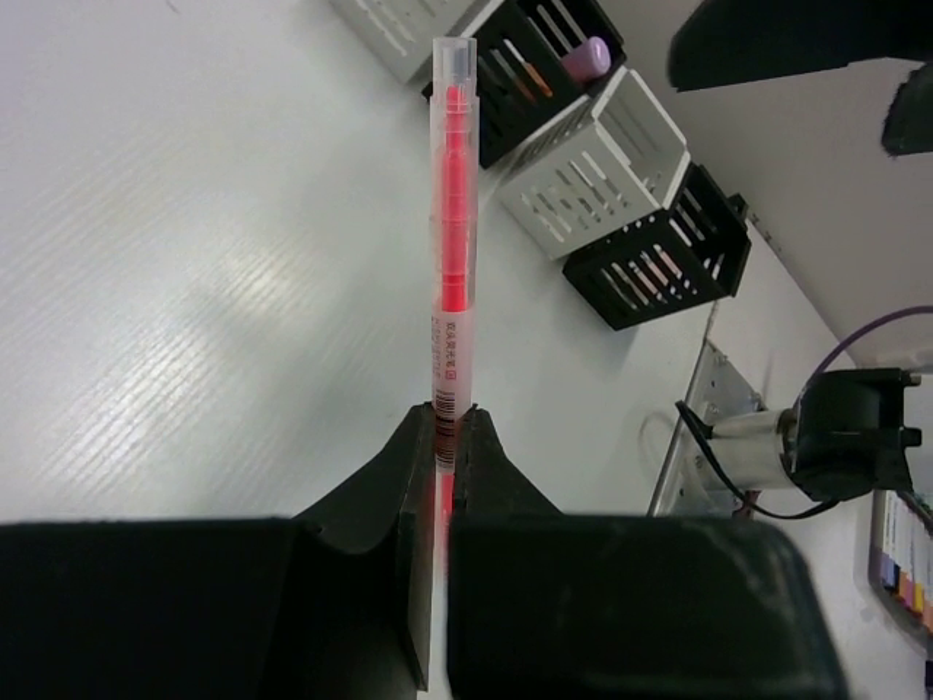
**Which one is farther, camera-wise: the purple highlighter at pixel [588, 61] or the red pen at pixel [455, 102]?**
The purple highlighter

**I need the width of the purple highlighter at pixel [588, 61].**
Roughly 2.9 centimetres

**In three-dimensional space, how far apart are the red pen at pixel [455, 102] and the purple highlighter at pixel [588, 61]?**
Roughly 29.2 centimetres

